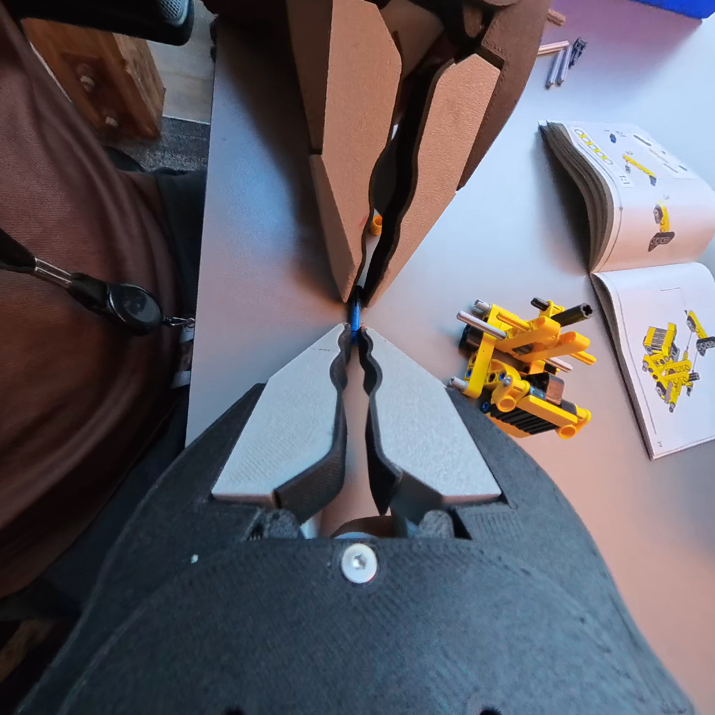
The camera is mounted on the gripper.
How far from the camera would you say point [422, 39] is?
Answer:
~113 mm
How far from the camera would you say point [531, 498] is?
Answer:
~64 mm
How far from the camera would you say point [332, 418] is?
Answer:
~83 mm
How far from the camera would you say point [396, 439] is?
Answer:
~77 mm
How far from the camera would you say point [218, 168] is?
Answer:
~157 mm
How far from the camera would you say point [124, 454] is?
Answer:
~227 mm
